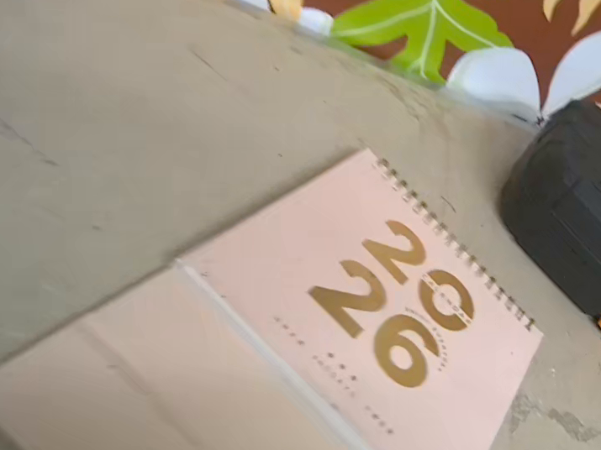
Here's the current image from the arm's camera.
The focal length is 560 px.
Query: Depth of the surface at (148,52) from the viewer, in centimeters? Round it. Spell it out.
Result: Thirty-four centimetres.
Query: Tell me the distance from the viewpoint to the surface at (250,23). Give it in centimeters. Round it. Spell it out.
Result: Thirty-nine centimetres.
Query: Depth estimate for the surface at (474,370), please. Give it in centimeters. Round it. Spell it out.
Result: Twenty-eight centimetres.
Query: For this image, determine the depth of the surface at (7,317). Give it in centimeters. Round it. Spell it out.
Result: Twenty-three centimetres.
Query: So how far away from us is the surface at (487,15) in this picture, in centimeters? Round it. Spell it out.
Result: Forty-five centimetres.
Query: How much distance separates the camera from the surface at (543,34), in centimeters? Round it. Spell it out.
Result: Forty-six centimetres.
